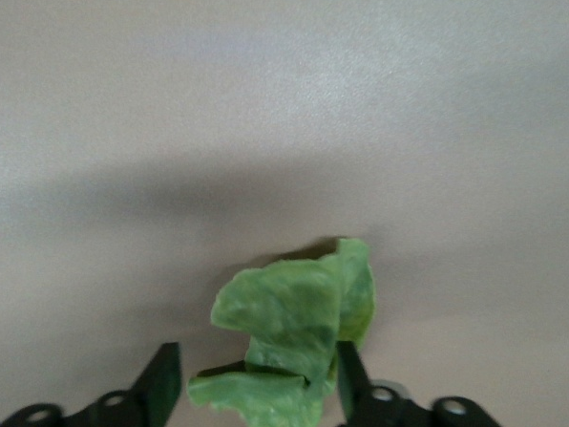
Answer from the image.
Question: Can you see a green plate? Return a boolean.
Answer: False

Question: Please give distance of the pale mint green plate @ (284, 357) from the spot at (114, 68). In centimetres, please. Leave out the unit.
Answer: Not visible.

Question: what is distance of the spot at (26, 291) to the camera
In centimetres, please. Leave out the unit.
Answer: 18.1

